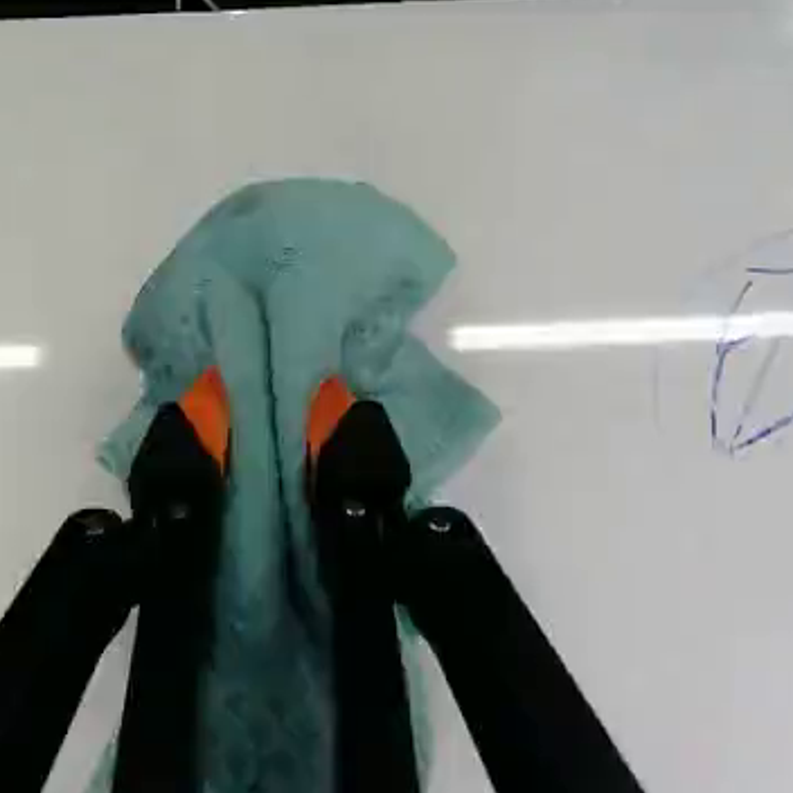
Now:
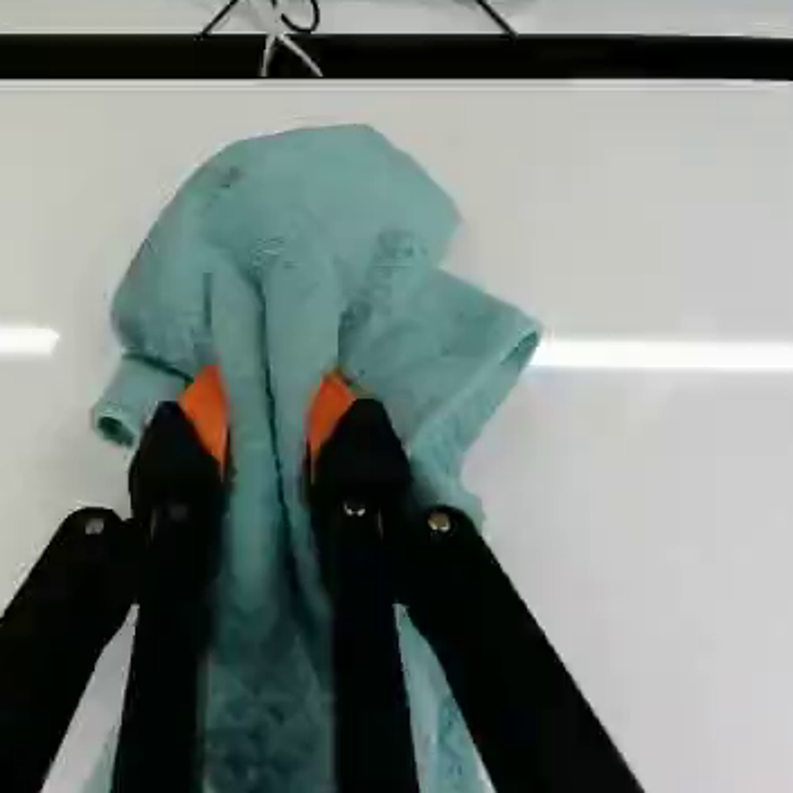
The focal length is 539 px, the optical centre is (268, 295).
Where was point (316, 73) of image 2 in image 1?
[213, 8]
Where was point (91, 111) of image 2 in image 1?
[53, 36]
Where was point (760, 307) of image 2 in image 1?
[502, 127]
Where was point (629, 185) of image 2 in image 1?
[423, 62]
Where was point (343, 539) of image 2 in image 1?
on the gripper
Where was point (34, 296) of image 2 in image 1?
[19, 145]
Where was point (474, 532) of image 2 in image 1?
on the gripper
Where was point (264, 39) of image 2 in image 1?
out of view
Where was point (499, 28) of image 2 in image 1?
out of view
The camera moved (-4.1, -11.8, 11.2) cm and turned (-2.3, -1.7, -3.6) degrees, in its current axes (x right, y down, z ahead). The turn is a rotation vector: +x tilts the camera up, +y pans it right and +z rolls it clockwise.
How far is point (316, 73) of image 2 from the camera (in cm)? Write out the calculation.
In image 1: (213, 8)
Lens distortion: small
With the camera's turn undone = (213, 8) rotated by (2.3, 1.7, 3.6) degrees = (247, -22)
Parallax in y = -22 - 73 = -95 px
Pixels from centre = -22 - 295 = -317 px
Depth = (focal length * move down - pixels from centre * move ahead) / parallax = (539 * (-11.8) - (-317) * 11.2) / (-95) = (-6360.2 - (-3550.4)) / (-95) = -2809.8 / (-95) = 29.6 cm
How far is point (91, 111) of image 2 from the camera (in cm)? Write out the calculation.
In image 1: (53, 36)
Lens distortion: small
With the camera's turn undone = (53, 36) rotated by (2.3, 1.7, 3.6) degrees = (85, -1)
Parallax in y = -1 - 111 = -112 px
Pixels from centre = -1 - 295 = -296 px
Depth = (focal length * move down - pixels from centre * move ahead) / parallax = (539 * (-11.8) - (-296) * 11.2) / (-112) = (-6360.2 - (-3315.2)) / (-112) = -3045 / (-112) = 27.2 cm
